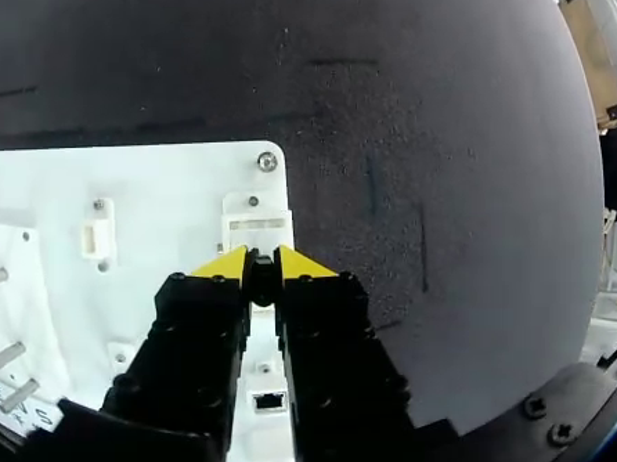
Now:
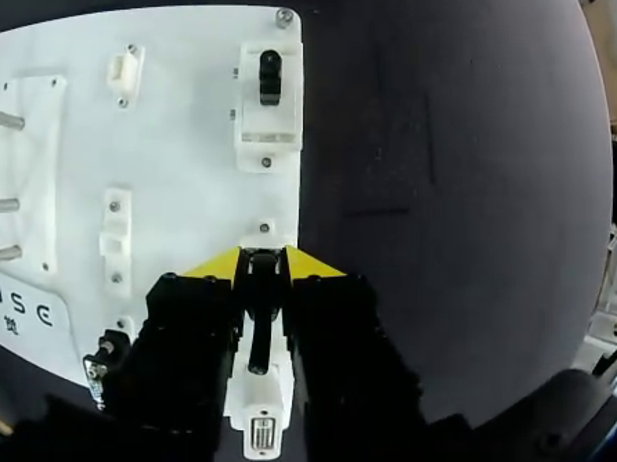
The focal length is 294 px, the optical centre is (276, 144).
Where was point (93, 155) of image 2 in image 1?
[87, 311]
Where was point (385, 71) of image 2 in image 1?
[378, 191]
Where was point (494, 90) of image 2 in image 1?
[489, 174]
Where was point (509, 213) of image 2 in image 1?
[502, 288]
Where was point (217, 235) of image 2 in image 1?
hidden
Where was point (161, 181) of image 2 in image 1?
hidden
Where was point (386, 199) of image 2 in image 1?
[383, 317]
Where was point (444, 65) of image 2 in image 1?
[439, 164]
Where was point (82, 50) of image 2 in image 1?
[46, 195]
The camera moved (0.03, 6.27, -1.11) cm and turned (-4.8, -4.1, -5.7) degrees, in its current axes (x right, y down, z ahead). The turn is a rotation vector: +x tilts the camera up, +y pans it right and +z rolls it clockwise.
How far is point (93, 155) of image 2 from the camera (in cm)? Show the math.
Same point in image 1: (87, 311)
Lens distortion: too large to triangulate
Depth ~ 13.7 cm
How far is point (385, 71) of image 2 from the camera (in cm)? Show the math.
Same point in image 1: (378, 191)
Lens distortion: too large to triangulate
Depth ~ 16.2 cm
